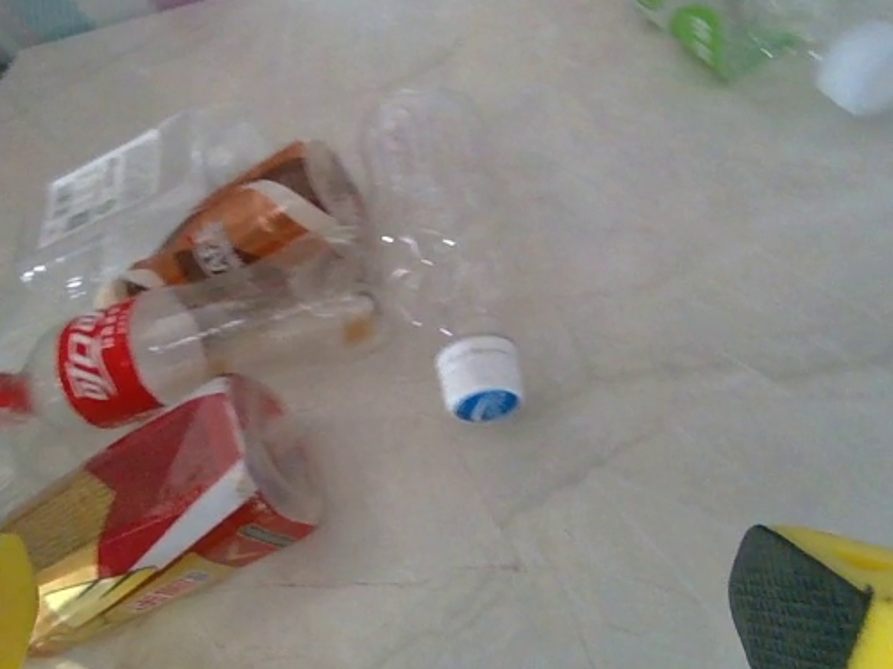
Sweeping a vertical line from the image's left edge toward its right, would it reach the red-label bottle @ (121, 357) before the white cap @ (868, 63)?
Yes.
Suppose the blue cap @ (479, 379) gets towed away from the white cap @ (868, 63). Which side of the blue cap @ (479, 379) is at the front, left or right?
Left.
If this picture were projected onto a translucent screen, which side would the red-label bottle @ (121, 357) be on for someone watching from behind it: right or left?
Right.
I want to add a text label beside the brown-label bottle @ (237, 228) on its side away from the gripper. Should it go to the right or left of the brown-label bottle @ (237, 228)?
Left.
